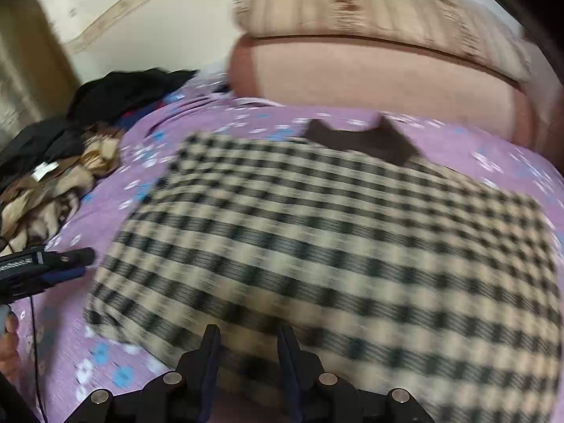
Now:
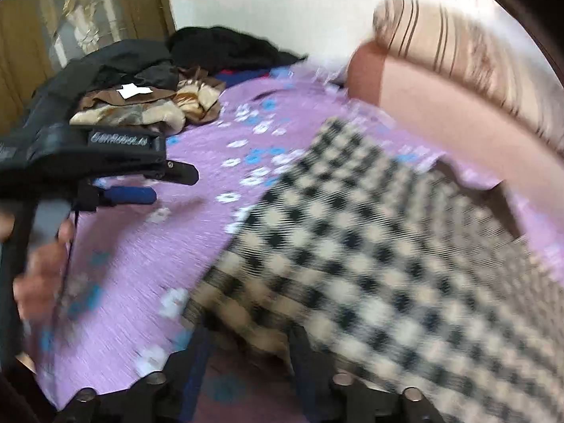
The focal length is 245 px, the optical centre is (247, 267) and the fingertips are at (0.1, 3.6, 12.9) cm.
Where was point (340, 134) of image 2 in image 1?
[195, 145]
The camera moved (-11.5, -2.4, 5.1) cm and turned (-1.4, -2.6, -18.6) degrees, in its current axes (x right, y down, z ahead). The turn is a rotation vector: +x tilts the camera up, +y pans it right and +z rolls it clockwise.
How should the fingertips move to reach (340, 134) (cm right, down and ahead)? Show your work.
In image 1: (195, 145)
Lens distortion: too large to triangulate
Depth ≈ 25.8 cm
Right of the camera ≈ 11.5 cm
Down from the camera ≈ -16.6 cm
Offset = (right, down, depth) - fingertips = (11.5, -16.6, 25.8) - (0.1, 3.6, 12.9) = (11.4, -20.2, 12.9) cm
Between the fingers? no
